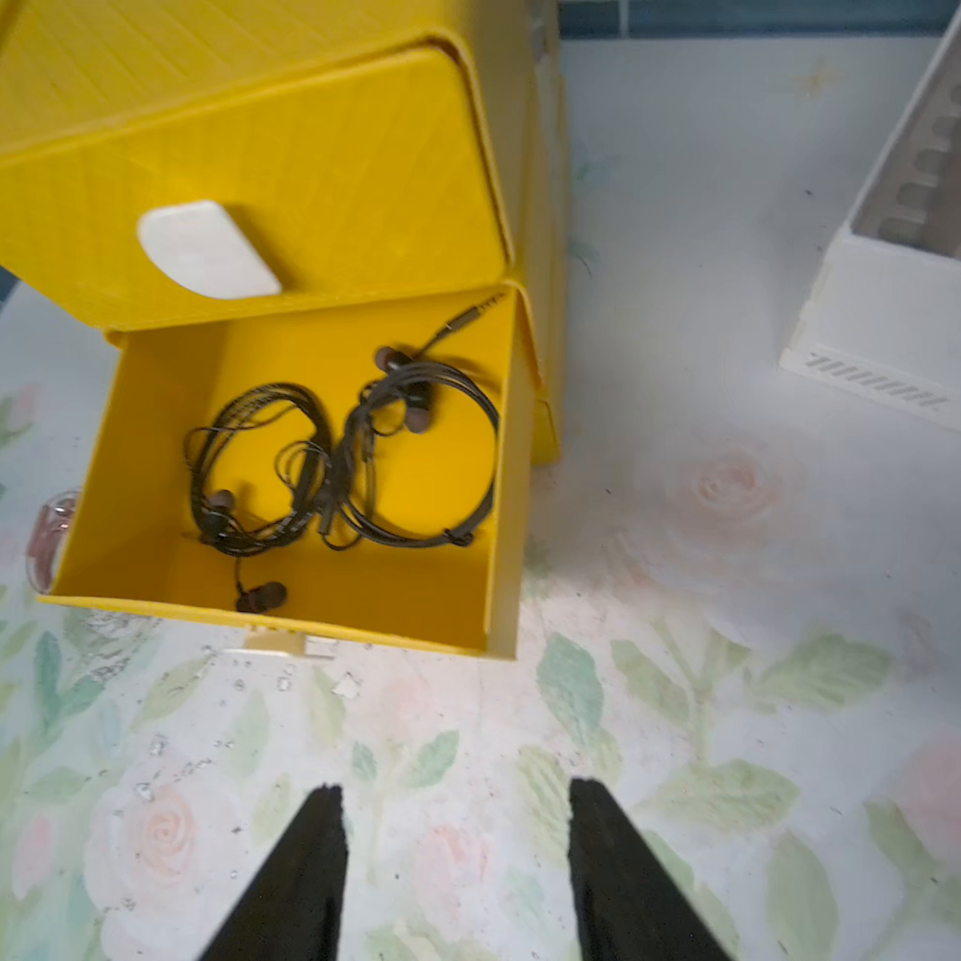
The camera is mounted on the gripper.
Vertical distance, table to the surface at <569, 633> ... 0.000 m.
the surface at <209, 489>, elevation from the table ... 0.085 m.
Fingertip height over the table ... 0.194 m.
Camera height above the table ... 0.297 m.
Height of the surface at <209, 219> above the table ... 0.200 m.
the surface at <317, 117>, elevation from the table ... 0.214 m.
